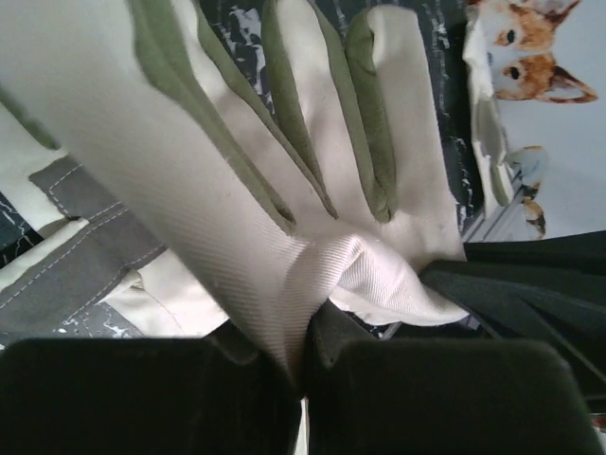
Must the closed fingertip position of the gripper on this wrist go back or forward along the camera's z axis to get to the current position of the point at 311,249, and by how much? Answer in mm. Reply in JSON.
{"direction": "back", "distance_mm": 46}

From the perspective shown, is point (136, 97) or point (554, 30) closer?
point (136, 97)

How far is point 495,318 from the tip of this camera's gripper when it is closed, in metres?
0.089

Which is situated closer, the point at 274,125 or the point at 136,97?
the point at 136,97

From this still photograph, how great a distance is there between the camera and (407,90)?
139 millimetres

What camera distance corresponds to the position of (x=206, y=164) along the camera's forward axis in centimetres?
8.6

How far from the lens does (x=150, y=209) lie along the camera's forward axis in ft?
0.258

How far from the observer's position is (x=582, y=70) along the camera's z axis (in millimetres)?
434

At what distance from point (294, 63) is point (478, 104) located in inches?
15.00

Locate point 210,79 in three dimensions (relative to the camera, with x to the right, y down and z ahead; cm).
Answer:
(-2.7, -4.7, 11.5)

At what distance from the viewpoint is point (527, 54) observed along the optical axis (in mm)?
461

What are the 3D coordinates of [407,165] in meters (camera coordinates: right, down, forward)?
(0.044, -0.025, 0.144)

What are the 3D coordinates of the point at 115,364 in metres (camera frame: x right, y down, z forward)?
(-0.016, 0.012, 0.033)

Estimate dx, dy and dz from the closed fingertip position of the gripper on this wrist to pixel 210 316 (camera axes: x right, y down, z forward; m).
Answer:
(-0.065, 0.047, 0.136)

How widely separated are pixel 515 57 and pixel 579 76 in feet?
0.251

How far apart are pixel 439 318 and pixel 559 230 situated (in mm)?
575

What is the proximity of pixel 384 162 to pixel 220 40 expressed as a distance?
6.69 inches

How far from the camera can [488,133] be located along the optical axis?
44.9 centimetres

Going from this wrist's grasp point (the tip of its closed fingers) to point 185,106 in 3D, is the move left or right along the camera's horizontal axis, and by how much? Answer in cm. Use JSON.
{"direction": "left", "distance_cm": 2.6}

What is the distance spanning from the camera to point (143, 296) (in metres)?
0.245

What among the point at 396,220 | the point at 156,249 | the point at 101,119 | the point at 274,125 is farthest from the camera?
the point at 156,249

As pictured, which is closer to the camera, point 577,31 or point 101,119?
point 101,119

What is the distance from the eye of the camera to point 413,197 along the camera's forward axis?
147 mm

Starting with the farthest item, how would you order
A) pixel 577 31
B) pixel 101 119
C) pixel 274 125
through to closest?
pixel 577 31 → pixel 274 125 → pixel 101 119

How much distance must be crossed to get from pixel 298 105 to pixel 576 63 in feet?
1.553

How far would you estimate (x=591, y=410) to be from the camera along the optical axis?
0.144 meters

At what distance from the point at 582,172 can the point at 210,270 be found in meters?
0.609
